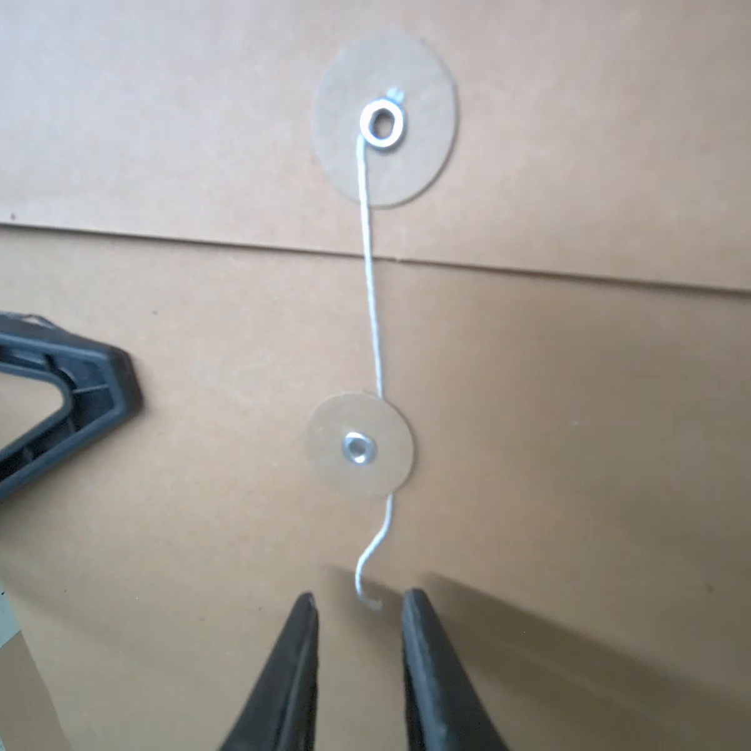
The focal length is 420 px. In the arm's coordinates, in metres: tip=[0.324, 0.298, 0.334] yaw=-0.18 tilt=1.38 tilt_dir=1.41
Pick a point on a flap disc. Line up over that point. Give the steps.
Flap disc: at (385, 122)
Spot straight below the gripper: (365, 640)
Offset right in the image ≈ 0.013 m
Offset up in the image ≈ 0.030 m
Image right, in the arm's axes = (cos(yaw), sin(yaw)) = (cos(-0.18), sin(-0.18)) = (0.984, -0.179)
Image up, in the arm's axes = (-sin(yaw), cos(yaw)) = (0.179, 0.984)
Move = offset right * image right + offset up * image up = 0.013 * (0.984, -0.179) + 0.030 * (0.179, 0.984) = (0.018, 0.027) m
Target = tip + move = (0.324, 0.298) + (0.018, 0.027) = (0.342, 0.325) m
Length of the move = sqrt(0.018^2 + 0.027^2) = 0.032 m
Lined up already (within 0.02 m)? 0.032 >= 0.02, so no
